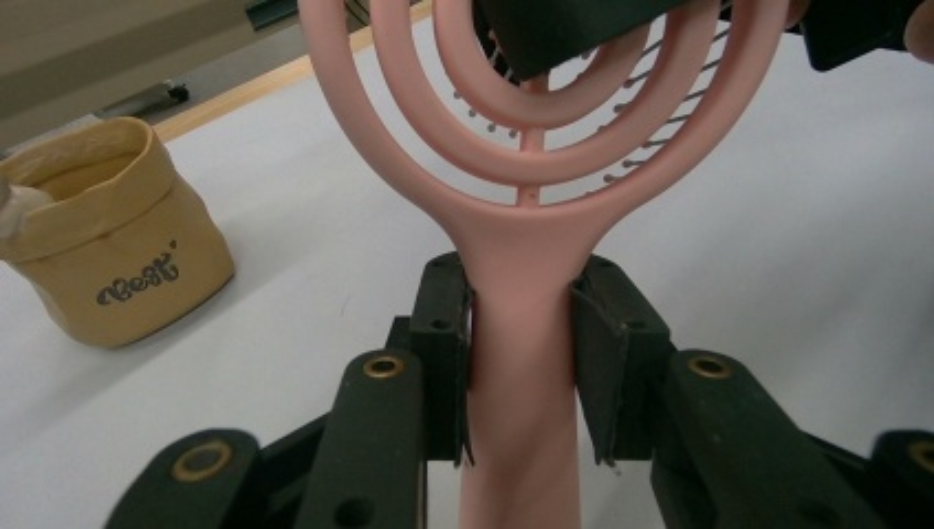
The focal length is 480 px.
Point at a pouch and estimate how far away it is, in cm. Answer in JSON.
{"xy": [113, 245], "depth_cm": 19.8}
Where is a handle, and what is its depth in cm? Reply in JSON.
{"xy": [523, 364], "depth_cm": 8.8}
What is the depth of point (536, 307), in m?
0.09
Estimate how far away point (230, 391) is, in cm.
20.5
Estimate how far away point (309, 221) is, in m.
0.28
